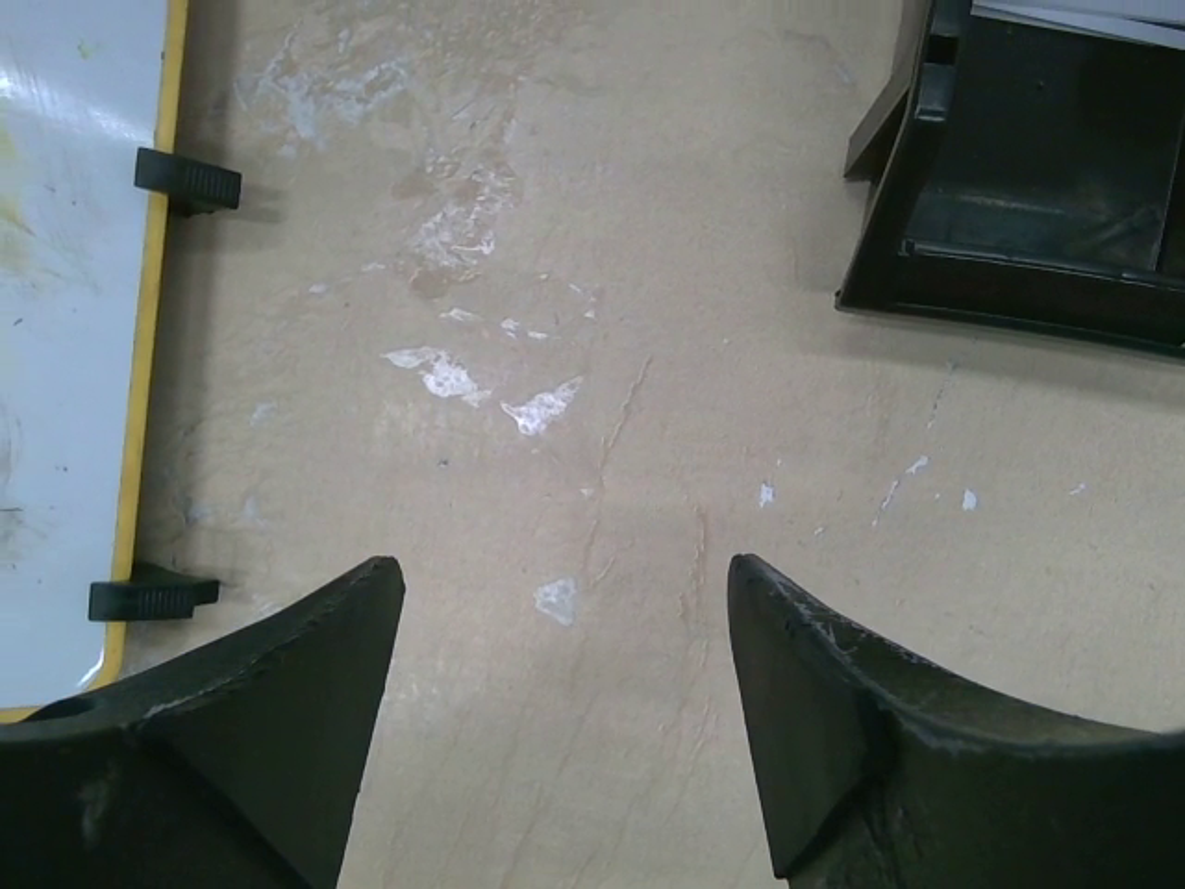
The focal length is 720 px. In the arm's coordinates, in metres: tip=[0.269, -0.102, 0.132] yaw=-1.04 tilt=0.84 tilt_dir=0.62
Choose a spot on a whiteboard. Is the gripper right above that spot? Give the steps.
Whiteboard: pixel (80, 60)
Going straight down, the gripper lands at: (608, 521)
Error right in the image ≈ -0.170 m
Error up in the image ≈ 0.154 m
Image right, in the arm's axes = (cos(yaw), sin(yaw)) = (cos(-1.04), sin(-1.04)) = (0.506, -0.862)
Image up, in the arm's axes = (-sin(yaw), cos(yaw)) = (0.862, 0.506)
Move = error right · image right + error up · image up = -0.170 · (0.506, -0.862) + 0.154 · (0.862, 0.506) = (0.047, 0.224) m
Goal = tip + move = (0.269, -0.102) + (0.047, 0.224) = (0.316, 0.122) m
Length of the move = √(0.047² + 0.224²) = 0.229 m
Lined up (within 0.02 m)? 0.229 ≥ 0.02, so no
